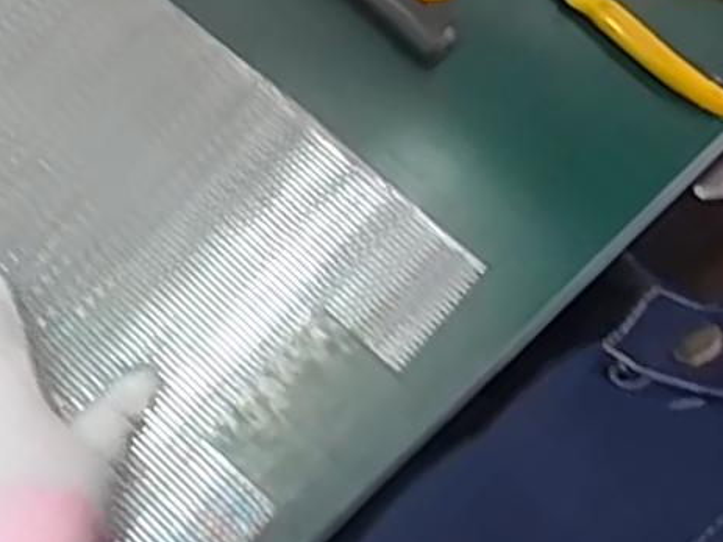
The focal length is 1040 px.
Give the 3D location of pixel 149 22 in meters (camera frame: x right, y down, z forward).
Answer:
(-0.100, -0.117, 0.476)

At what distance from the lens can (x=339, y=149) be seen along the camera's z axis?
1.547 feet

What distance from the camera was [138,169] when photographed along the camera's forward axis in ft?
1.527

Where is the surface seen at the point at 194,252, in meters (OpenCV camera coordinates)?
(-0.075, -0.008, 0.461)

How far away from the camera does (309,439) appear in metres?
0.442

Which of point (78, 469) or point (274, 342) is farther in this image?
point (274, 342)

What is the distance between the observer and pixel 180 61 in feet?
1.555

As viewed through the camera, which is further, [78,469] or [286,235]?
[286,235]

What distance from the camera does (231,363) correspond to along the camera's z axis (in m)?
0.450

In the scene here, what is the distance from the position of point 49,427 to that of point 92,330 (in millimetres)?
71

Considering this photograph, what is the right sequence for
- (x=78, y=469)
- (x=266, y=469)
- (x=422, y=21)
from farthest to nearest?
1. (x=422, y=21)
2. (x=266, y=469)
3. (x=78, y=469)

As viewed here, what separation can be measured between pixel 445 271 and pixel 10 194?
19.8cm

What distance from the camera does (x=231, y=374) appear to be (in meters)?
0.449

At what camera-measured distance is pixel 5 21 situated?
47.1 cm

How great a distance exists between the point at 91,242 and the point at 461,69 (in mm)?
222

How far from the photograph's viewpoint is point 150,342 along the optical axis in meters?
0.448

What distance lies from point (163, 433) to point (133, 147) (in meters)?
0.129

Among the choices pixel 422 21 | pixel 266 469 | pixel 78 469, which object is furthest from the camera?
pixel 422 21

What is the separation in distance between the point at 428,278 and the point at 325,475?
0.096 meters

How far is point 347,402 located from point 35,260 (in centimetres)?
15.0

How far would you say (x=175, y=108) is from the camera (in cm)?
47.1

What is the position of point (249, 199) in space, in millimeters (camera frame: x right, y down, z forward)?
(-51, -32, 468)
